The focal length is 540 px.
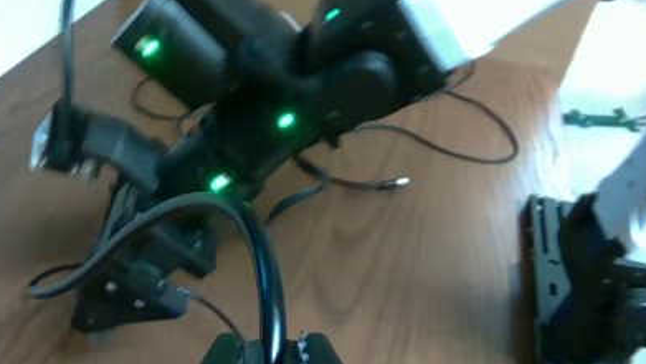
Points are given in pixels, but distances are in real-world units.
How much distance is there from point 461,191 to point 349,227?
0.16 m

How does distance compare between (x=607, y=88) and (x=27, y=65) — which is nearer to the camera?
(x=27, y=65)

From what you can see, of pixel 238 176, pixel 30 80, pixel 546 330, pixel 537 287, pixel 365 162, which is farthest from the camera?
pixel 30 80

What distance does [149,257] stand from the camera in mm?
323

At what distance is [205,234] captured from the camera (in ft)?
1.16

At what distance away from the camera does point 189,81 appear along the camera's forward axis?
0.940 ft

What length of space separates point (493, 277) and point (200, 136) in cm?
36.7

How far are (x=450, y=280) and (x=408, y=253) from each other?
0.161 ft

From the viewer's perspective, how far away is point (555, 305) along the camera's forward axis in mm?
510

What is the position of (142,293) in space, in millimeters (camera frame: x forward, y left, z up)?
(322, 111, -69)

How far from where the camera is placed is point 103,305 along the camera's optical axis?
0.34 m

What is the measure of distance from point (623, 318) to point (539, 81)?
22.31 inches

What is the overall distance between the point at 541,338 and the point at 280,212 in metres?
0.28

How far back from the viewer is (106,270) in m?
0.31

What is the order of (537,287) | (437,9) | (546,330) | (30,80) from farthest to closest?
(30,80)
(537,287)
(546,330)
(437,9)

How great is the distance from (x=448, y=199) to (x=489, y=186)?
0.209ft

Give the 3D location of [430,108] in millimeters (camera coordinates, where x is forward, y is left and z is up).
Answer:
(797, -153, 107)

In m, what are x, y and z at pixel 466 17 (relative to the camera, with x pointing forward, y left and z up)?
(0.265, -0.069, 0.080)

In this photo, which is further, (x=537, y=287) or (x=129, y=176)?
(x=537, y=287)

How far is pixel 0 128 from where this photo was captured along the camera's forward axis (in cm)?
65.8

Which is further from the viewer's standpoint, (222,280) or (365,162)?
(365,162)

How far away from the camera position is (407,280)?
1.802ft

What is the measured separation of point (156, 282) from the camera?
32.5 cm
